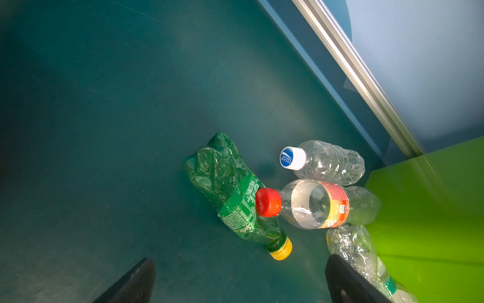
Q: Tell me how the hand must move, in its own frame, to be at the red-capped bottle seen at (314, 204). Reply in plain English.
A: You'd move 0.085 metres to the right, 0.039 metres down and 0.084 metres forward.
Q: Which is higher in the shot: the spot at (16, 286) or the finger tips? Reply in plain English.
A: In the shot, the finger tips appear higher than the spot at (16, 286).
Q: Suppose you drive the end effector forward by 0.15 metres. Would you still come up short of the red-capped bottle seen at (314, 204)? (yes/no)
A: No
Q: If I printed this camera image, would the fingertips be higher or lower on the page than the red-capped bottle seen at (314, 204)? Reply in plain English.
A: In the camera image, the fingertips appear lower than the red-capped bottle seen at (314, 204).
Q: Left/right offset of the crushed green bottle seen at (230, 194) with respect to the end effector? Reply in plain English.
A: I'd say 0.007 metres to the left.
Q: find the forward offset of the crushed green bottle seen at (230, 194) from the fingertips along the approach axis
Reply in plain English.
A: Close to 0.070 metres.
